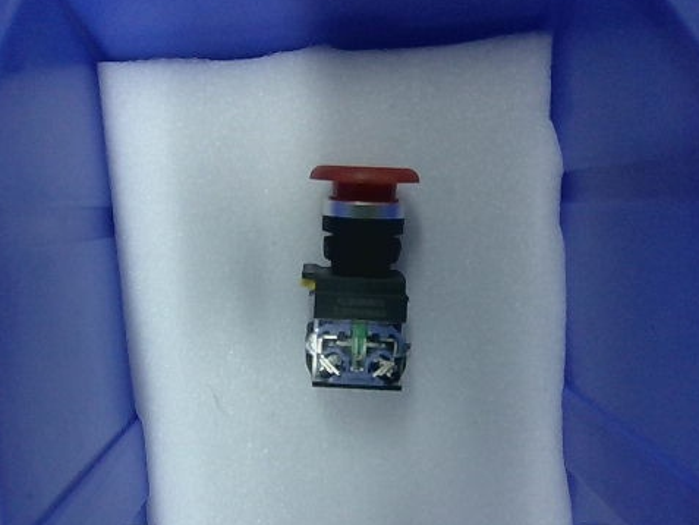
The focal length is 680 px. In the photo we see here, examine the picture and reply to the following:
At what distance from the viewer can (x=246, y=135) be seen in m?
0.260

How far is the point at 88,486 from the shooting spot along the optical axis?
21.1 cm

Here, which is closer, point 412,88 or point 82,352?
point 82,352

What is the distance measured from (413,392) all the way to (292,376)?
0.049 metres

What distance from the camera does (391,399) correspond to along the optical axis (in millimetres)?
268

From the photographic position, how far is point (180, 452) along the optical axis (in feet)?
0.872

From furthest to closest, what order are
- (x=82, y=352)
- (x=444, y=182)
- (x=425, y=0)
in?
(x=444, y=182), (x=425, y=0), (x=82, y=352)

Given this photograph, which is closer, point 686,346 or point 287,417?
point 686,346

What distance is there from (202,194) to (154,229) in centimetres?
2.3

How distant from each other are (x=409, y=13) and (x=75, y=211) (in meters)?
0.136

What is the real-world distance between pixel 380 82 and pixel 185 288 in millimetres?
108

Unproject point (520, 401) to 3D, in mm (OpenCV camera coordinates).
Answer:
(68, 55, 270)

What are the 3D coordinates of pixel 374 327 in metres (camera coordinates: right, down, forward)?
(0.009, 0.023, 0.238)

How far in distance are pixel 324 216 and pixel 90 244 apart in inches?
3.24

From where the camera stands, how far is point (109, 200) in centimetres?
25.7

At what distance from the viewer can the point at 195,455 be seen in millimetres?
266

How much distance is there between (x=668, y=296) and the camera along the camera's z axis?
0.628 feet

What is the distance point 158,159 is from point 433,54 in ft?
0.362

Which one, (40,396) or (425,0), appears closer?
(40,396)

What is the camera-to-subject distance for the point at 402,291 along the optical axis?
0.237m

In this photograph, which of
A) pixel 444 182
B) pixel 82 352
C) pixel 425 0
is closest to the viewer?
pixel 82 352

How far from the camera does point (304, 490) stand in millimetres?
269

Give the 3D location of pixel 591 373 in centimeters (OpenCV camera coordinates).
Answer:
(8.7, 4.0, 24.6)
